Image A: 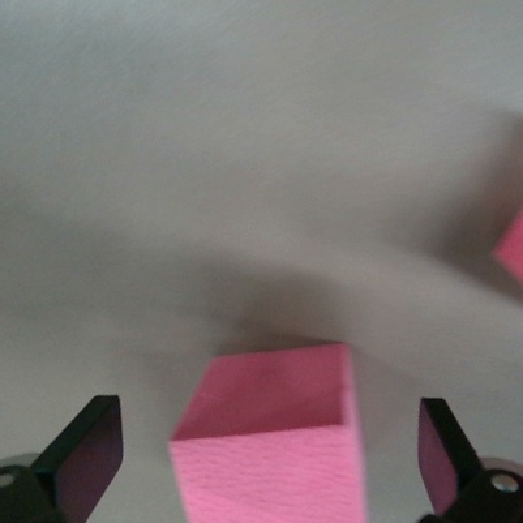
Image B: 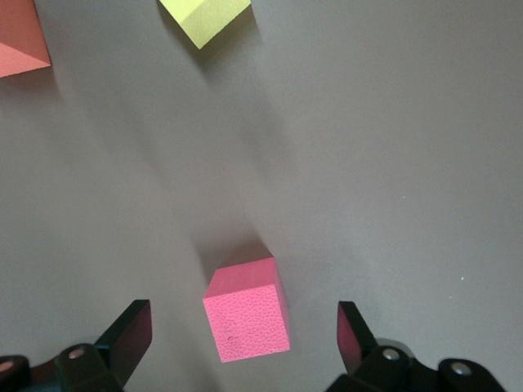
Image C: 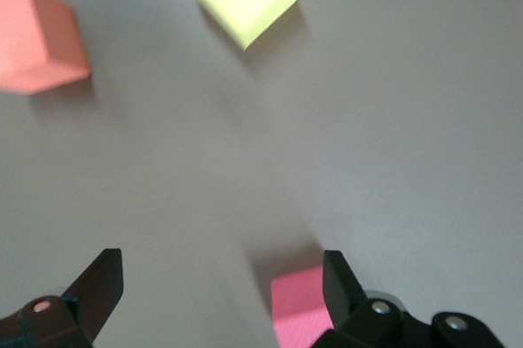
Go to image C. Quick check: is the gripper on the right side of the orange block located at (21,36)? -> yes
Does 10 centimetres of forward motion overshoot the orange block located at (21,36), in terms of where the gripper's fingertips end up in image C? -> yes
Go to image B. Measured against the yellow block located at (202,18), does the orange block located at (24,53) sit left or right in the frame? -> left
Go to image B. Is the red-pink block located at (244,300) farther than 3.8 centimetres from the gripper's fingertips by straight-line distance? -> yes
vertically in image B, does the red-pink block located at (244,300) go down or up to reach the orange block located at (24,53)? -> up
